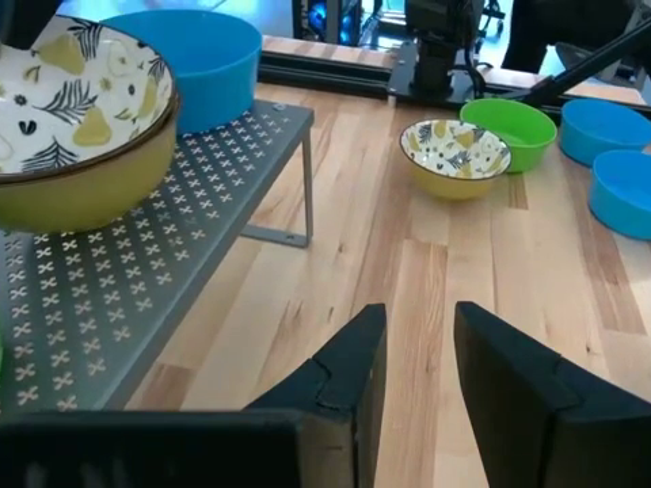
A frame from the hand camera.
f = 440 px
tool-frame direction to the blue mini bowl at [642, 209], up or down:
down
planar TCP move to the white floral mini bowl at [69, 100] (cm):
left by 18.9; up by 5.0
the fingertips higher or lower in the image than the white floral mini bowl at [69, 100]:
lower
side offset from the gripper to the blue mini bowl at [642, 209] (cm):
right by 25.2
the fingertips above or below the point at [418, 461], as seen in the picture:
above
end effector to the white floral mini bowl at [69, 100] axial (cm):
16.3
